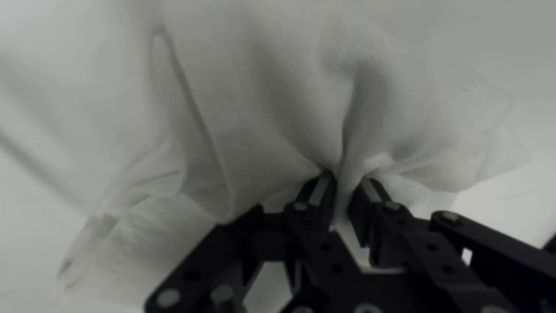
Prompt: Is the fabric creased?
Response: Yes, it is.

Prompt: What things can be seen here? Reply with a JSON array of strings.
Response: ["white cloth", "black gripper", "pale surface"]

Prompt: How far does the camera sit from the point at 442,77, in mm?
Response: 147

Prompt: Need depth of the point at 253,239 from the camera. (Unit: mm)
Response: 118

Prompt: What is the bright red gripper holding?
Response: The gripper is black, not red, and it is pinching a piece of fabric.

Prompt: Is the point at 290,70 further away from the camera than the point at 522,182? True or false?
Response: false

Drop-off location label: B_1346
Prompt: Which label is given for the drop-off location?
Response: B_1346

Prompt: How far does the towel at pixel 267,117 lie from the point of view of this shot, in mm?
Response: 147

